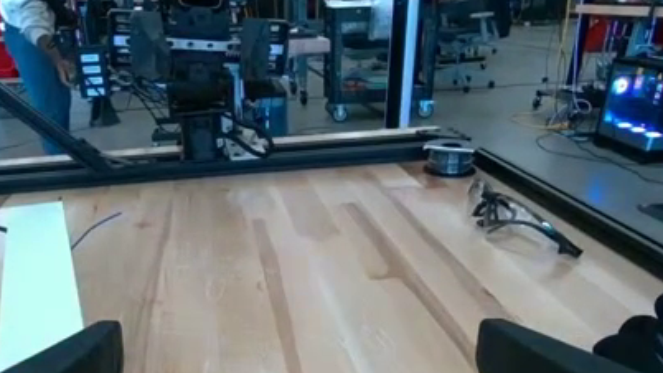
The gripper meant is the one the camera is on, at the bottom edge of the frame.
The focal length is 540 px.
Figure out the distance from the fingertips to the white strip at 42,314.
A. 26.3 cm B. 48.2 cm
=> A.
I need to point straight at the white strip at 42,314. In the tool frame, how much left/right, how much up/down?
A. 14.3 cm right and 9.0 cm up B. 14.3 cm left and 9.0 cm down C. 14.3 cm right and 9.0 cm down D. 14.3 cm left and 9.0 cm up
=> B.
